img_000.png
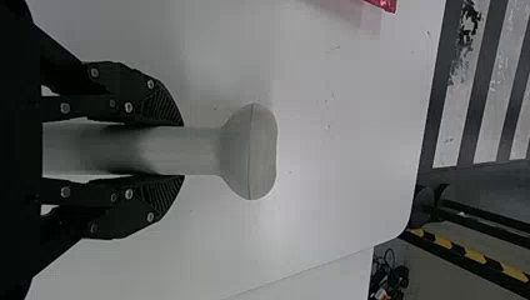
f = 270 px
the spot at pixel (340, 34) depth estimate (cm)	29.9
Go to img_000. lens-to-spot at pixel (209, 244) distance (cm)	25.7
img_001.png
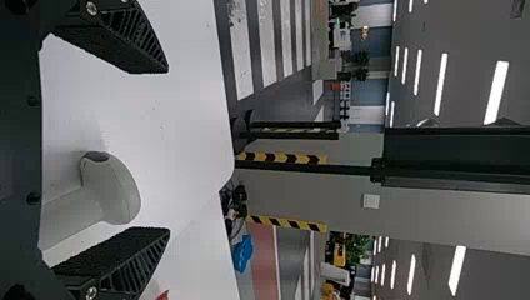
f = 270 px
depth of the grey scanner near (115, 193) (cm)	25.0
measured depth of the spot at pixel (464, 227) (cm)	208.0
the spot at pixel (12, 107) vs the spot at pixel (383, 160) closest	spot at pixel (12, 107)
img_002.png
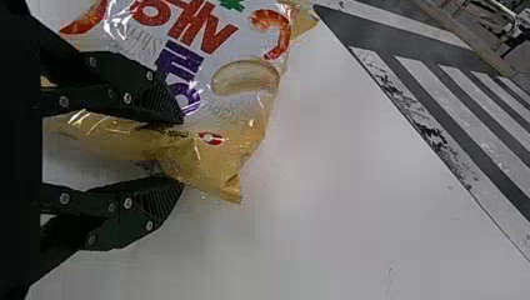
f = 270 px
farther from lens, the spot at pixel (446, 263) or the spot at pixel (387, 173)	spot at pixel (387, 173)
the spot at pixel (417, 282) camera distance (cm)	23.8
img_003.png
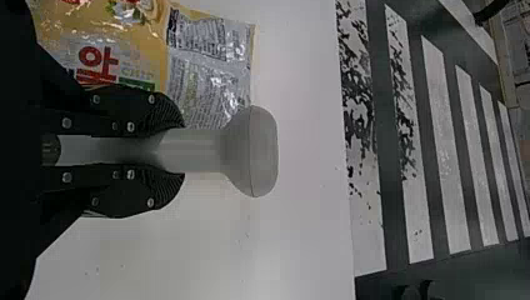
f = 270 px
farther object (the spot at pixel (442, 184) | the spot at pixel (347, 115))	spot at pixel (442, 184)
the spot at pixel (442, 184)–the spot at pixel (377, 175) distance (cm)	110.6
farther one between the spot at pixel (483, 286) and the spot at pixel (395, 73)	spot at pixel (483, 286)
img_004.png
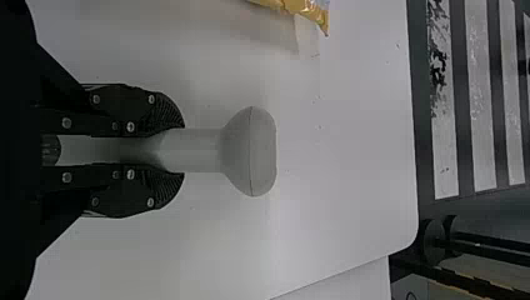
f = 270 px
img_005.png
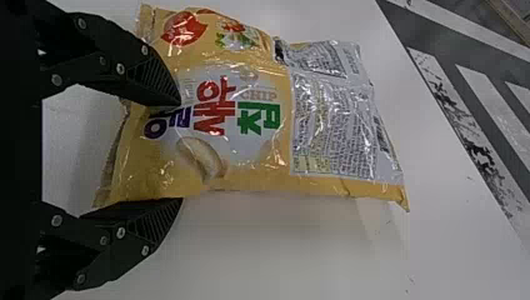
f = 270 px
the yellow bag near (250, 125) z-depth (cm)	19.1
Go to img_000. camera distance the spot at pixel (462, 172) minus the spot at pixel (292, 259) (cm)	203.8
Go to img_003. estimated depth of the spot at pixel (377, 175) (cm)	193.2
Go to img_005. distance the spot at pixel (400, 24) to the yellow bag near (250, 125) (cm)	323.8
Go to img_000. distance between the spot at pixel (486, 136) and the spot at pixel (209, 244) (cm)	308.1
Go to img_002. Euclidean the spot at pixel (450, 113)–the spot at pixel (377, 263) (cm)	297.6
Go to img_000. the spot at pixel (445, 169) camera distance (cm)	217.7
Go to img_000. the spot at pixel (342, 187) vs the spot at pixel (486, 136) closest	spot at pixel (342, 187)
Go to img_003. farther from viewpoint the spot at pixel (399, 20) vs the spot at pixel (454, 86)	spot at pixel (454, 86)
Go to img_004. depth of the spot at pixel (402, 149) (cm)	42.4
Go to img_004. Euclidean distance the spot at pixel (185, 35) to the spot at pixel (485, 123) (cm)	327.9
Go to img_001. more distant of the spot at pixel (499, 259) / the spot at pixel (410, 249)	spot at pixel (410, 249)
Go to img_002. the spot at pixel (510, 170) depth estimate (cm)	235.1
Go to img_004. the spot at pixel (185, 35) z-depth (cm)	24.0
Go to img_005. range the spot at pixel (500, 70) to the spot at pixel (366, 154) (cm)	438.0
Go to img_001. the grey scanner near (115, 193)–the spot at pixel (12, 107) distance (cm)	17.2
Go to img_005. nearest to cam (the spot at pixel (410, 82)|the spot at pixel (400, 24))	spot at pixel (410, 82)
